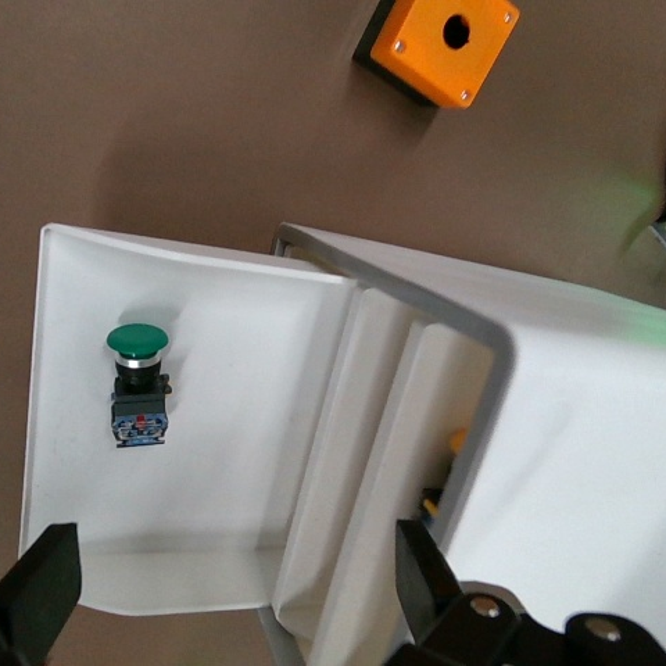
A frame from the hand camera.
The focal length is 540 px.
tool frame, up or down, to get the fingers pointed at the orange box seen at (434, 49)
Up.
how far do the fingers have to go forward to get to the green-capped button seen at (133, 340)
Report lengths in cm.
19.0 centimetres.
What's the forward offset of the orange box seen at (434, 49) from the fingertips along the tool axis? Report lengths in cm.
23.2 centimetres.
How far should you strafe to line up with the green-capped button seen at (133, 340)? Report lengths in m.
Left by 0.078 metres.
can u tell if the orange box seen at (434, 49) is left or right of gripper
Right.
